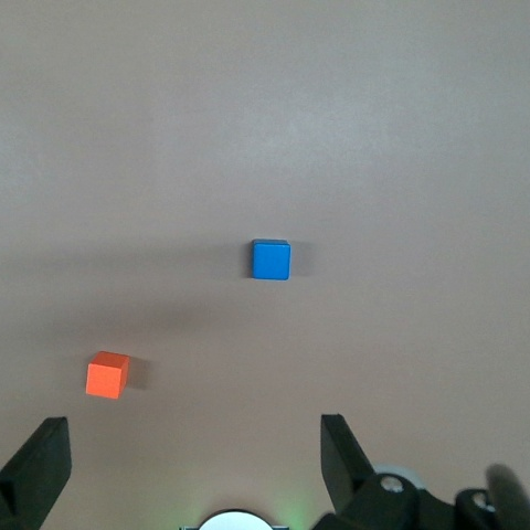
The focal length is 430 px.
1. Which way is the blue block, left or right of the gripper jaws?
right
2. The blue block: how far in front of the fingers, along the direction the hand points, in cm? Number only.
42.5
